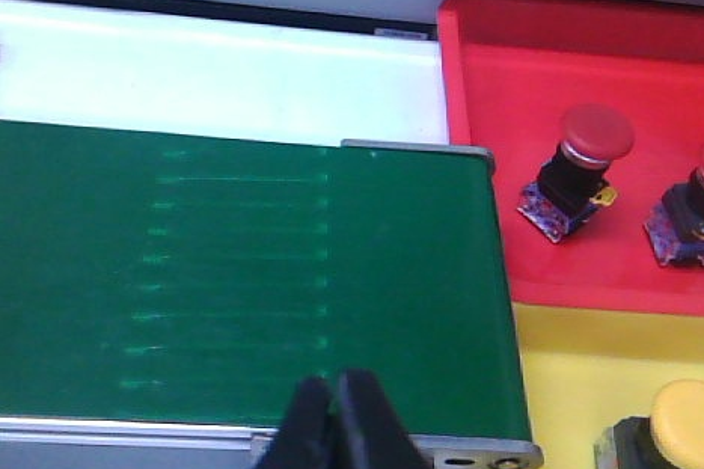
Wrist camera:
The arm's lateral step to align the jaws with the yellow tray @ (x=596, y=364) is 132mm right.
In this image, the yellow button @ (x=700, y=429) sits on the gripper's right.
The along-axis distance from the fingertips to the yellow button @ (x=700, y=429) works out to 146mm.
Measured from the camera, the yellow tray is 386mm away.
